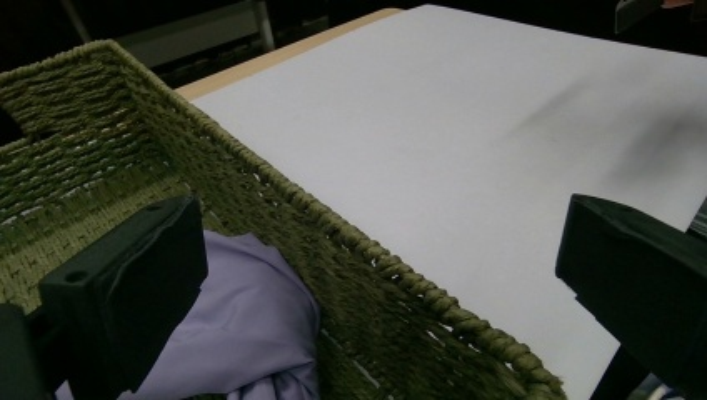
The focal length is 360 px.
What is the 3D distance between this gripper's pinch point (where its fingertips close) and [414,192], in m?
0.208

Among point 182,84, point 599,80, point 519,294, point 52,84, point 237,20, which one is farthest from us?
point 182,84

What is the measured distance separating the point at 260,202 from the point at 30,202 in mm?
264

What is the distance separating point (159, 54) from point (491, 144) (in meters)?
1.625

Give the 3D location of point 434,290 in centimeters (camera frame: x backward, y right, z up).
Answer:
(-11.4, 2.5, -2.8)

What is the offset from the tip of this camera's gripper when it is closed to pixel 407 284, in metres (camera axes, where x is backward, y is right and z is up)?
(-0.007, 0.008, -0.025)

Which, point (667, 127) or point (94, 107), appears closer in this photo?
point (94, 107)

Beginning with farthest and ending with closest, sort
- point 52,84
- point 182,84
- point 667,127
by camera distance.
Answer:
point 182,84
point 667,127
point 52,84

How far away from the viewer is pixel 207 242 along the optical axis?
0.732 feet

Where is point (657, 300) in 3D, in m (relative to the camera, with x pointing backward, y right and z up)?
(-0.065, 0.055, -0.018)

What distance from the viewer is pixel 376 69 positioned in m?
0.493

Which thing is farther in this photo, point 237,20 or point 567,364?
point 237,20

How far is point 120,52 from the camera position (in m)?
0.285

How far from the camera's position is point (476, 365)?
0.114 metres

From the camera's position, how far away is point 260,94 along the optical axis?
45.8 centimetres

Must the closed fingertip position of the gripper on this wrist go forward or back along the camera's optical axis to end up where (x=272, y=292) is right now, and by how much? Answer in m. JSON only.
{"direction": "forward", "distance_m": 0.088}

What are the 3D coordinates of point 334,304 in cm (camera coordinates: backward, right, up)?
(-19.5, -1.1, -5.6)

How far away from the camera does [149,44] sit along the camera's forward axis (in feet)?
4.877

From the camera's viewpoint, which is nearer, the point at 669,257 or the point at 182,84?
the point at 669,257

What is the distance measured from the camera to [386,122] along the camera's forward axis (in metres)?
0.396

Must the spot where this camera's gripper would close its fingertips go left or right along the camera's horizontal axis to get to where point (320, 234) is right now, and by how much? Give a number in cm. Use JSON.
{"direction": "left", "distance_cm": 2.4}

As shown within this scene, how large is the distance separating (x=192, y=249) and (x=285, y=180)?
0.251 ft

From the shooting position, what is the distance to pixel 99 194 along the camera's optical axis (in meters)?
0.335

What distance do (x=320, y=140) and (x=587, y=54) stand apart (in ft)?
1.300

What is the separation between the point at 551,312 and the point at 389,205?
5.46 inches

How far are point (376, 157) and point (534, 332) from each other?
20.1 centimetres

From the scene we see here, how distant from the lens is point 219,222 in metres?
0.304
